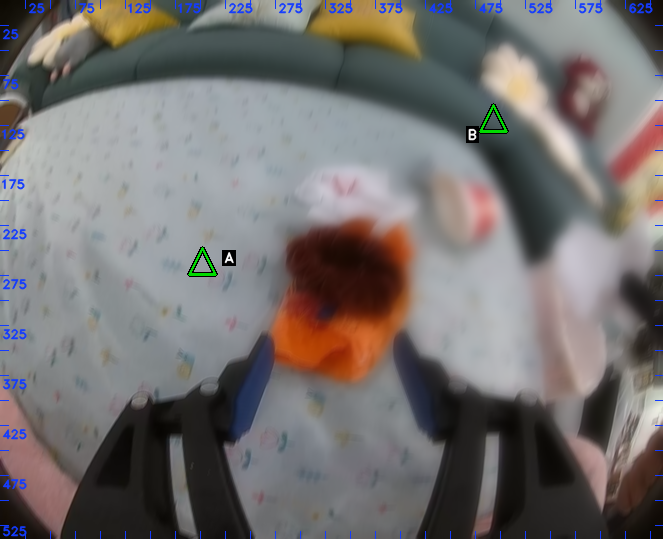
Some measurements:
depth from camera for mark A 7.4 inches
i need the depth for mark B 27.1 inches
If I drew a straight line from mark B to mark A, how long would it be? 40.3 inches
